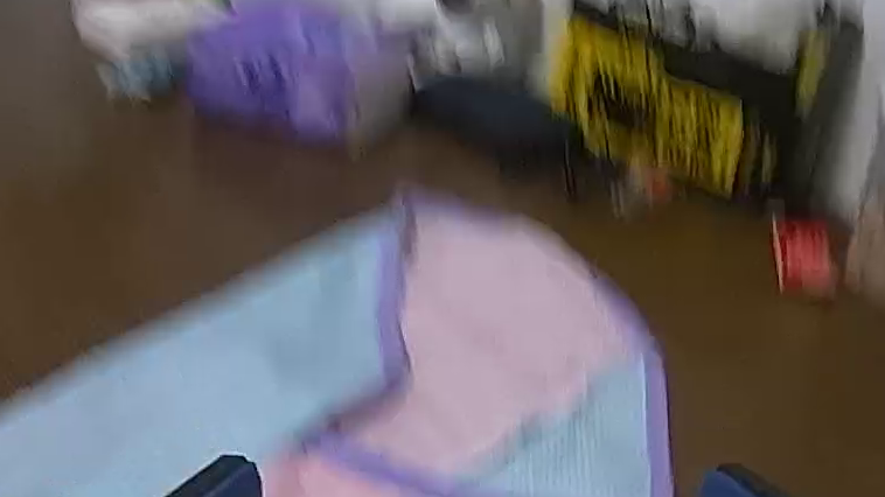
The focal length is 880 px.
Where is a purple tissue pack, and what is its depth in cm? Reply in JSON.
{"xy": [295, 68], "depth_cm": 56.1}
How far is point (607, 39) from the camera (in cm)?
59.6
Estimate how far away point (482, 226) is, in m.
0.515
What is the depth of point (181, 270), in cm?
44.6
